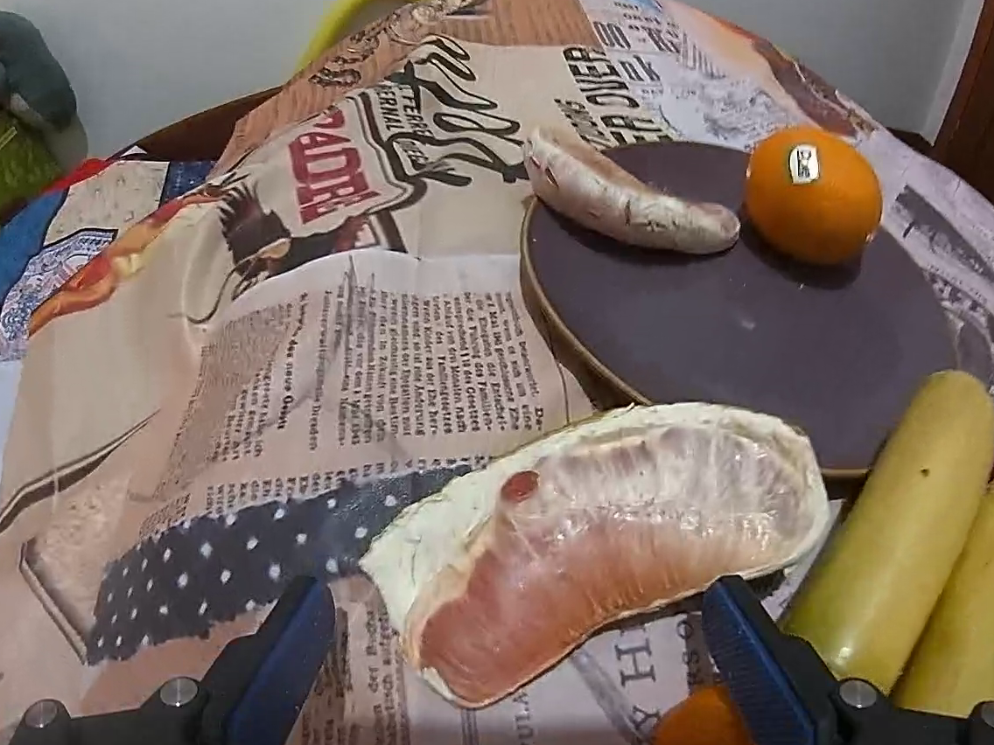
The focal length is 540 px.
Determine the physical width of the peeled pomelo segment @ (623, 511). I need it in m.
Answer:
The peeled pomelo segment @ (623, 511): about 0.048m.
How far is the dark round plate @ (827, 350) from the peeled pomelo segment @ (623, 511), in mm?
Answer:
Roughly 128mm in a straight line.
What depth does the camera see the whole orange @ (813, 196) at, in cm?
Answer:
That's 18.1cm.
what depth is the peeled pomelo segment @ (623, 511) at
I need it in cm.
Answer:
Estimated at 12.3cm.
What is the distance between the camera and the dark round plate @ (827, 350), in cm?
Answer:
Its depth is about 18.7cm.
